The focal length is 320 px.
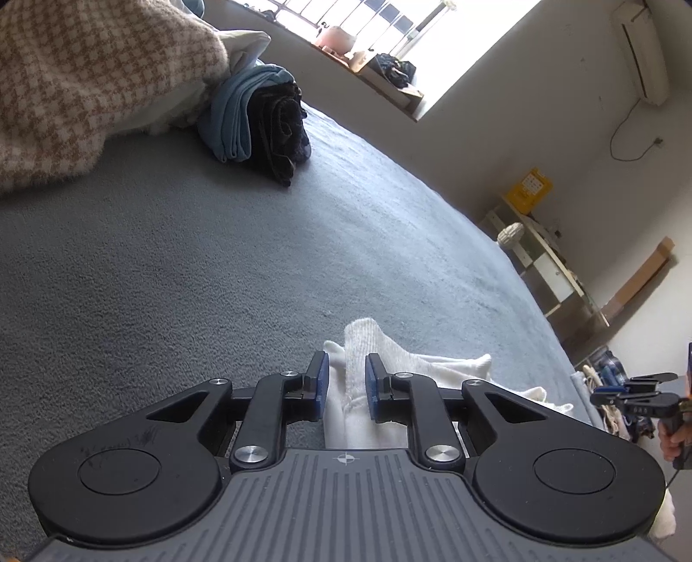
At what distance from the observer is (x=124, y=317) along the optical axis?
0.122 meters

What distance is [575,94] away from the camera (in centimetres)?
134.7

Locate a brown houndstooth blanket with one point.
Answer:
(87, 78)

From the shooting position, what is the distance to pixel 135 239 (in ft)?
0.500

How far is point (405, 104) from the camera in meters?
1.459

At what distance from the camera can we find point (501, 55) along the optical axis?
118.9 cm

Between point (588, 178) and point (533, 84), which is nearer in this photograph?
point (533, 84)

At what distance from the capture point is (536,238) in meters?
1.522

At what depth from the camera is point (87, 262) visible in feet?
0.397

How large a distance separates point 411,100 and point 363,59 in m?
0.331

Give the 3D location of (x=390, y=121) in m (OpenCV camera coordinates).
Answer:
(0.201, -0.781, 1.405)

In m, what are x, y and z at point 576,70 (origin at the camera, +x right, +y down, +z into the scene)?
(1.355, -1.271, 1.234)

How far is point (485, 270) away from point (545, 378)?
10.45 inches

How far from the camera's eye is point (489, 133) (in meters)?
1.499

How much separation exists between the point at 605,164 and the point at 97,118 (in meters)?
2.556

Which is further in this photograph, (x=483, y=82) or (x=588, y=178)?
(x=588, y=178)

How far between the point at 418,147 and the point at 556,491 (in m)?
1.686

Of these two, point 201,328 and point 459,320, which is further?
point 459,320
